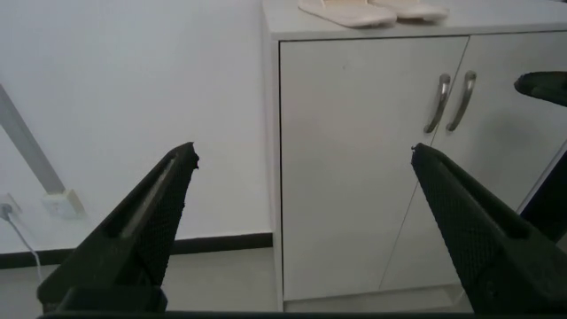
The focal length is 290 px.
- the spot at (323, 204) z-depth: 18.0 inches.
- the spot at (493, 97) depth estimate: 14.9 inches.
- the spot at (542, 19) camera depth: 13.6 inches.
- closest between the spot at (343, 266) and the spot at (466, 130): The spot at (466, 130).
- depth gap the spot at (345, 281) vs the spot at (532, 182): 5.7 inches.
